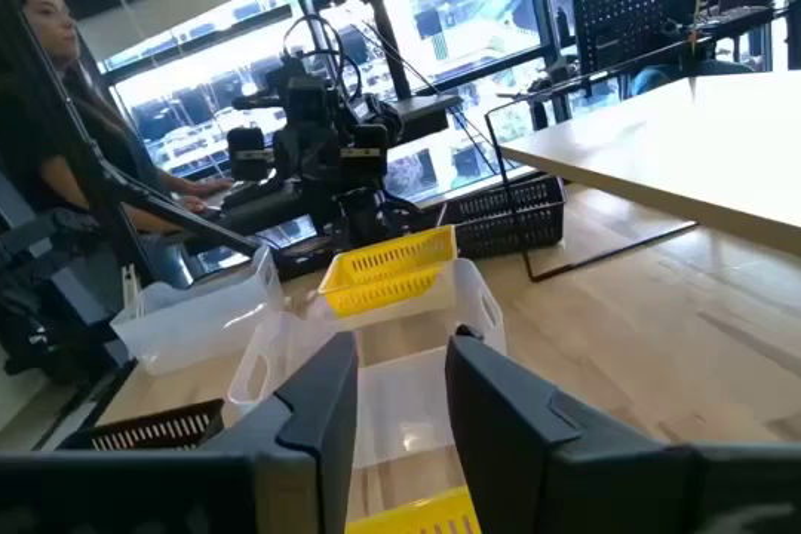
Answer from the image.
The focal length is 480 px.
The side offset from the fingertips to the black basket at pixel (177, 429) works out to 6.2 inches left.
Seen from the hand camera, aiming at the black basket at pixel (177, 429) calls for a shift down.
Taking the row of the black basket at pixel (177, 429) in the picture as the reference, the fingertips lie above it.
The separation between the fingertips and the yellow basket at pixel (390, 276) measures 15.6 inches.
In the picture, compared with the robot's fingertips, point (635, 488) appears lower.
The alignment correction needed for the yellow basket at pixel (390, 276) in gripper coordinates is 0.9 inches right and 5.1 inches down.
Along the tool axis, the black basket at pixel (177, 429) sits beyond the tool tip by 8.7 inches.
